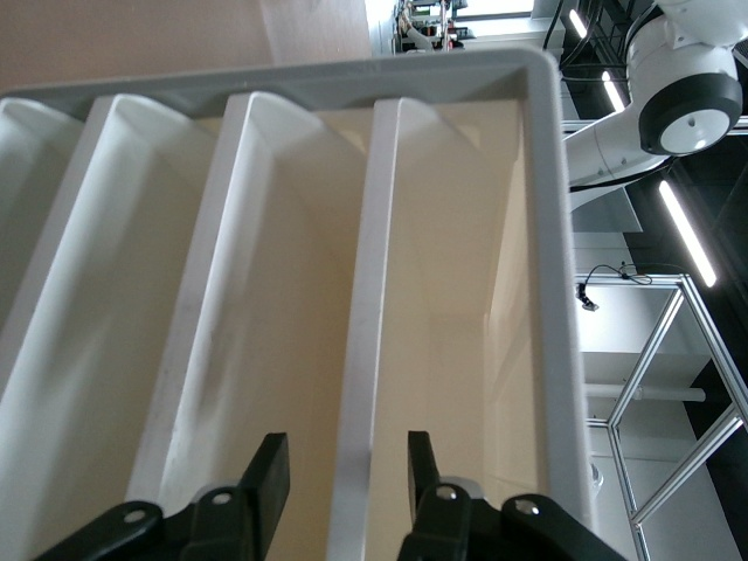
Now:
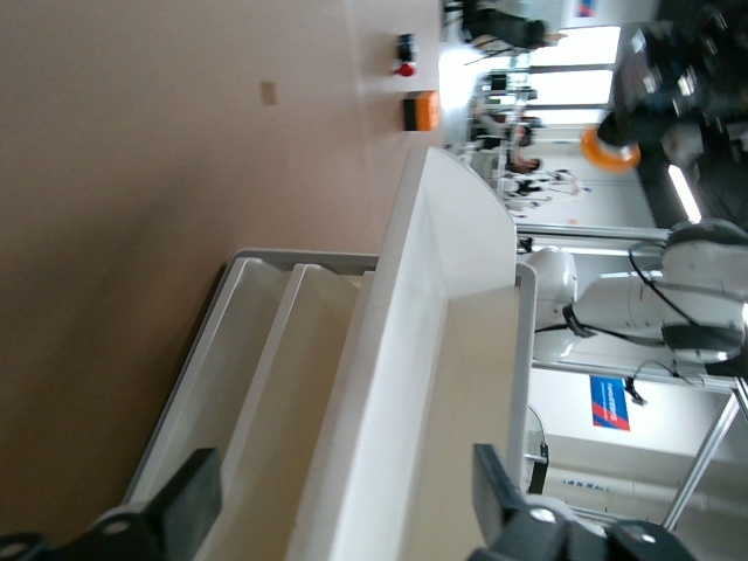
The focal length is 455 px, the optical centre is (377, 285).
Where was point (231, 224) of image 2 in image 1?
out of view
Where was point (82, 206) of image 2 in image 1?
out of view
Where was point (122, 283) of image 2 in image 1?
out of view
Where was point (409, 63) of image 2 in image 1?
out of view
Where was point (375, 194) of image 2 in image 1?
hidden
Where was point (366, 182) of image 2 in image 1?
[266, 50]
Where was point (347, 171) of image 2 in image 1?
[232, 21]
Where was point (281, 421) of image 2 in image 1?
[101, 391]
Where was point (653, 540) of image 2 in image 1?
on the gripper
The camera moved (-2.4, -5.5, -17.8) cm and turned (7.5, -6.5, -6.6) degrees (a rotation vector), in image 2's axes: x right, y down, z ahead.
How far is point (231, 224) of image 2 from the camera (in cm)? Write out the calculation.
Same point in image 1: out of view, so can't triangulate
Estimated depth ≈ 44.9 cm
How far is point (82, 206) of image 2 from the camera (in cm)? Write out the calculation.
Same point in image 1: out of view, so can't triangulate
Estimated depth ≈ 29.5 cm
